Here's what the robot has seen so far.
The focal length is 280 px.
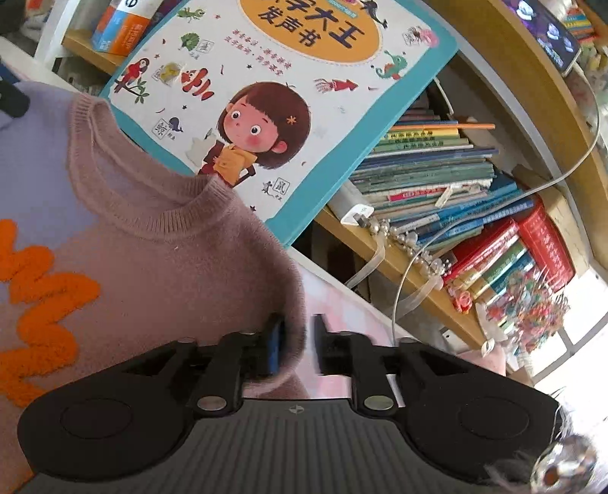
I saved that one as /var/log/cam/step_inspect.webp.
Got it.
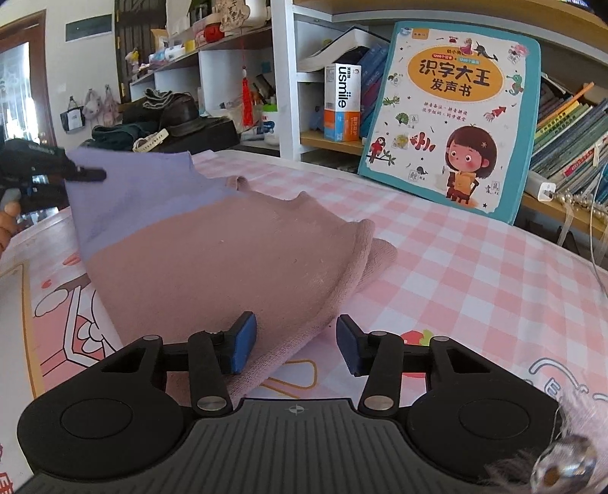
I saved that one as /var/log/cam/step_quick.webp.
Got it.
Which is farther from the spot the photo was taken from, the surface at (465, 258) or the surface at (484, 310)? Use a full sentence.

Of the surface at (465, 258) and the surface at (484, 310), the camera is farther from the surface at (465, 258).

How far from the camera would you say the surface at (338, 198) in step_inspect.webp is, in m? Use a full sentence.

In camera coordinates, the surface at (338, 198) in step_inspect.webp has a depth of 0.264 meters.

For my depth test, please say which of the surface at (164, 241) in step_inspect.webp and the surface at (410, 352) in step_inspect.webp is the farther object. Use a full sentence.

Between the surface at (164, 241) in step_inspect.webp and the surface at (410, 352) in step_inspect.webp, the object deeper in the scene is the surface at (164, 241) in step_inspect.webp.

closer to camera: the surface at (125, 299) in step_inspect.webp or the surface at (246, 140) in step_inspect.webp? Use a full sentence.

The nearer to the camera, of the surface at (125, 299) in step_inspect.webp and the surface at (246, 140) in step_inspect.webp, is the surface at (125, 299) in step_inspect.webp.

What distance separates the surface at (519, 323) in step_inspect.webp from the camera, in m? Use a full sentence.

Judging by eye, the surface at (519, 323) in step_inspect.webp is 0.329 meters from the camera.

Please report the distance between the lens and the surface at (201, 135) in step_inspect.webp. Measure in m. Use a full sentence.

The surface at (201, 135) in step_inspect.webp lies at roughly 0.211 meters from the camera.

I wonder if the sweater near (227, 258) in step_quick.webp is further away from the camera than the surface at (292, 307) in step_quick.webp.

Yes.

